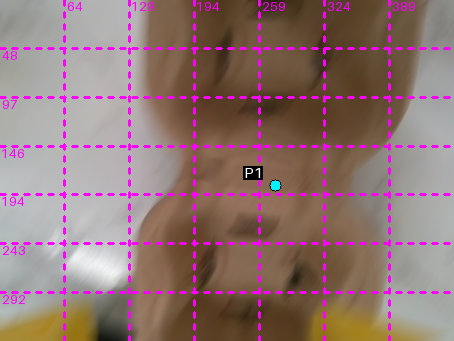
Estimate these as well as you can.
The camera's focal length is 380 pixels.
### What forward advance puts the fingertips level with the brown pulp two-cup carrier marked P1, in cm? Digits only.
6.9

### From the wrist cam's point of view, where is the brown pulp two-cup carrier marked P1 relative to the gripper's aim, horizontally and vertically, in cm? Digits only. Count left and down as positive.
[-3.0, -0.5]

